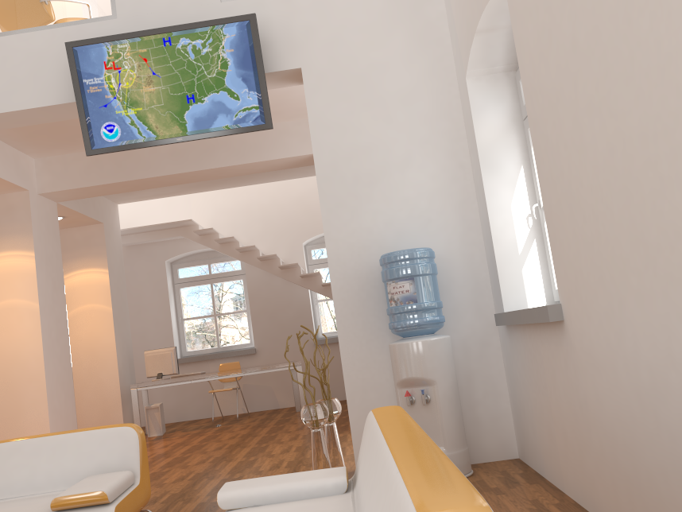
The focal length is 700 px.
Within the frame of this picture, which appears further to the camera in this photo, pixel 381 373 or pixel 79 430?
pixel 381 373

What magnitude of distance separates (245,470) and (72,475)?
2246 mm

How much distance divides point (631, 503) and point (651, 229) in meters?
1.20

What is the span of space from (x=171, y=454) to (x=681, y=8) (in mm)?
6772

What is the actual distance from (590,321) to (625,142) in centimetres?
89

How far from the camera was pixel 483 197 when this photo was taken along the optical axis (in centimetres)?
483

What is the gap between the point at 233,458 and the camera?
260 inches

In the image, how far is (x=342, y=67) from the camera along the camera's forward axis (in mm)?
5220

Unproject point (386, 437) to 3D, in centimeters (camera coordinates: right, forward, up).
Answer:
(14, 215, -55)

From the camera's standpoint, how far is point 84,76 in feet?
16.6

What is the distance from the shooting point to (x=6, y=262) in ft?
24.3

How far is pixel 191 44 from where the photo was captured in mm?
5030

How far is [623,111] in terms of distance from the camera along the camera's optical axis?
236cm

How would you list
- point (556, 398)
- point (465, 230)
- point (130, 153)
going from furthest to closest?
point (130, 153)
point (465, 230)
point (556, 398)

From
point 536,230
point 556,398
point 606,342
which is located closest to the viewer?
point 606,342

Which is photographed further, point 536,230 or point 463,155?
point 463,155

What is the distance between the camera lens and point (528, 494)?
12.7 ft

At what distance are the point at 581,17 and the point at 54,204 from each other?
694 cm

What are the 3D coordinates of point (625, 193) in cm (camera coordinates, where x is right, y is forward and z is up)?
(97, 245, 21)

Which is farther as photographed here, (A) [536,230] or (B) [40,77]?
(B) [40,77]

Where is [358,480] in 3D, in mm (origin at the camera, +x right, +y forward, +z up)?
(67, 2766, -881)

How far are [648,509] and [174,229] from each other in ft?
30.2

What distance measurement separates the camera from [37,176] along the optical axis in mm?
7716
